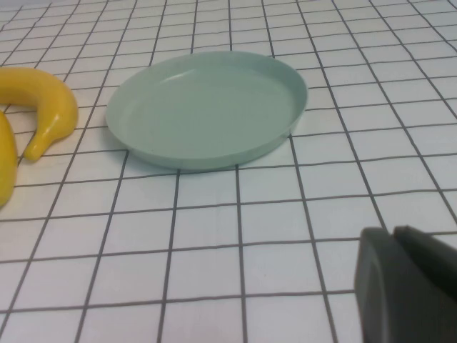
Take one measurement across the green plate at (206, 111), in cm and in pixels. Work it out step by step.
Actual span: about 18.2 cm
Edges: (105, 115), (305, 107)
Span in pixels = sqrt((305 - 105)^2 + (115 - 107)^2) = 200 px
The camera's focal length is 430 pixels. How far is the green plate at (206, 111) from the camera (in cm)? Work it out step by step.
Depth = focal length * actual span / span in pixels = 430 * 18.2 / 200 = 39.1 cm
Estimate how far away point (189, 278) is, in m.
0.269
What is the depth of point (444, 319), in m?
0.073
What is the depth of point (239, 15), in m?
0.632
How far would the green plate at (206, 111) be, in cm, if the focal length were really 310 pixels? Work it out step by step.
Depth = focal length * actual span / span in pixels = 310 * 18.2 / 200 = 28.2 cm
